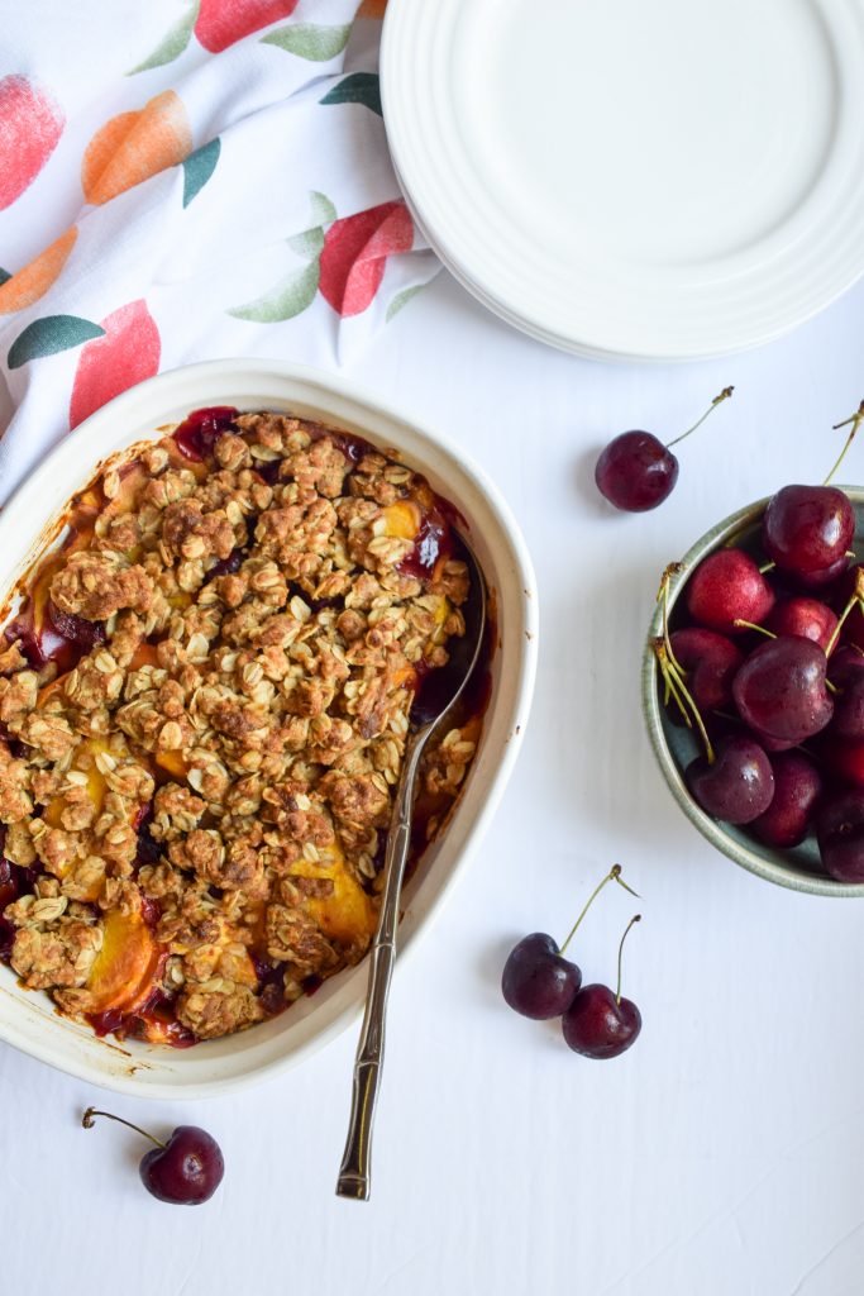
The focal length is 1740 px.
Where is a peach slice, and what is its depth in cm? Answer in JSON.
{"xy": [122, 965], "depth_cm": 48.5}
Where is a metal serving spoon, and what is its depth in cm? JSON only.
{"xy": [392, 877], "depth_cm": 47.8}
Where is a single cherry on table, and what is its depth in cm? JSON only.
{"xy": [175, 1162], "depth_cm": 50.8}
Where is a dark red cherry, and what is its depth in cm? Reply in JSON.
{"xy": [547, 967], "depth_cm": 51.5}
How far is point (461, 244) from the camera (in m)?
0.522
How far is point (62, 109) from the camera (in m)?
0.517
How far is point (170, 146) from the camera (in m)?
0.526
